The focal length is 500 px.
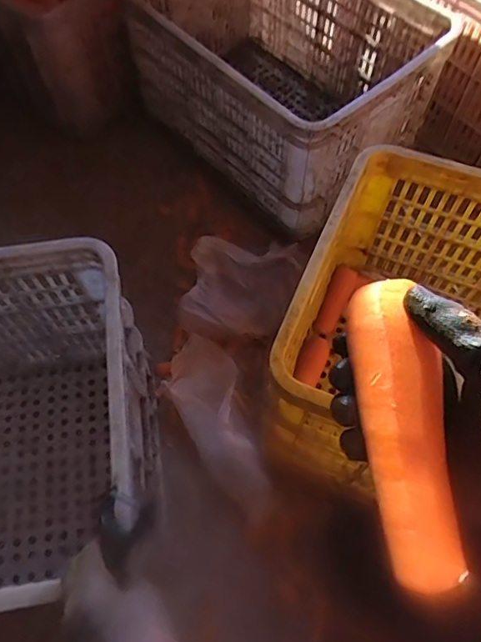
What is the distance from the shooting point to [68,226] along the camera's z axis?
1023 mm

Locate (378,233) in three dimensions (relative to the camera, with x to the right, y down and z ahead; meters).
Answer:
(0.198, -0.127, 0.731)

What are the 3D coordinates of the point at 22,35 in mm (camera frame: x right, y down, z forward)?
(-388, -507, 875)

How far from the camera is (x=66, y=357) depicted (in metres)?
0.762

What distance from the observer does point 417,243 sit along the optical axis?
71.8 cm

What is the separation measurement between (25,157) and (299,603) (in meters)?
0.957

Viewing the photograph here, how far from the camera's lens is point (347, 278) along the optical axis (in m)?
0.777

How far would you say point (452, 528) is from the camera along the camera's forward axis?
245 mm

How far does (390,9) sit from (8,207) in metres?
0.818

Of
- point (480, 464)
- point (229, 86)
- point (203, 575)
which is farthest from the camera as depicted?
point (229, 86)

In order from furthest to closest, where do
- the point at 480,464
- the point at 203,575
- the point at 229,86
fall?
1. the point at 229,86
2. the point at 203,575
3. the point at 480,464

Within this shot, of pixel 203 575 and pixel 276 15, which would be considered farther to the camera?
pixel 276 15

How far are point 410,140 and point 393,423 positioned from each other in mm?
795

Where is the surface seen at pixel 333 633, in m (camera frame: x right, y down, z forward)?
(0.112, 0.378, 0.618)

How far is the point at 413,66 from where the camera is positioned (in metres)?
0.737

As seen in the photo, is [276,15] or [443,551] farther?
[276,15]

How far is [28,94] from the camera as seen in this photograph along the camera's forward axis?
0.969 metres

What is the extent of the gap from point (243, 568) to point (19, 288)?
452 millimetres

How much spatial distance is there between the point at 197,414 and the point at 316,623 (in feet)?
0.973

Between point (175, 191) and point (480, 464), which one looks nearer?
point (480, 464)

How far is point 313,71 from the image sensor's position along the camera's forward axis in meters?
1.063

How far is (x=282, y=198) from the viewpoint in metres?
0.837

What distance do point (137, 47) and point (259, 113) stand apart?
1.141 ft
